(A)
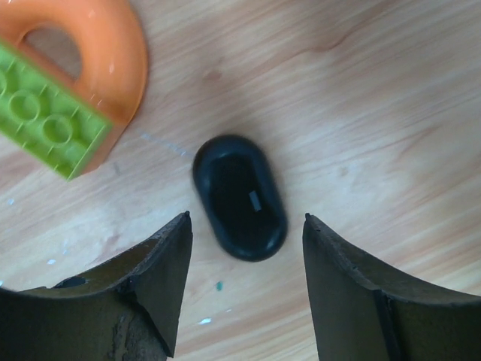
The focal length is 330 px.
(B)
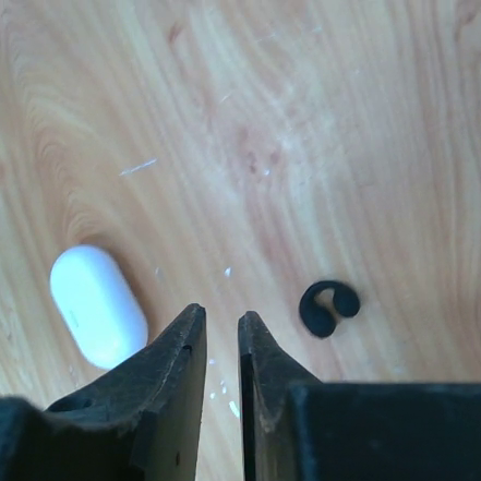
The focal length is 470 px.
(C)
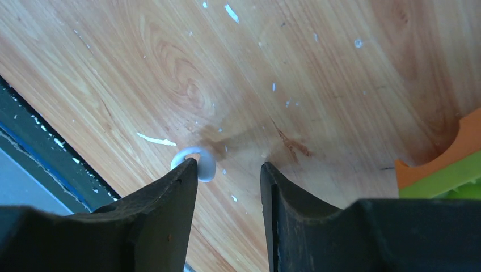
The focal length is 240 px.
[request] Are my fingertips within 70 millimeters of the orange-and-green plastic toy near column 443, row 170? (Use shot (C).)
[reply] No.
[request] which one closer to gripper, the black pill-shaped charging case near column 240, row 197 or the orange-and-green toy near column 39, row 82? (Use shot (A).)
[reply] The black pill-shaped charging case.
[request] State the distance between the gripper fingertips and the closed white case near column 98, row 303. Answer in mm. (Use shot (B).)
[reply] 104 millimeters.
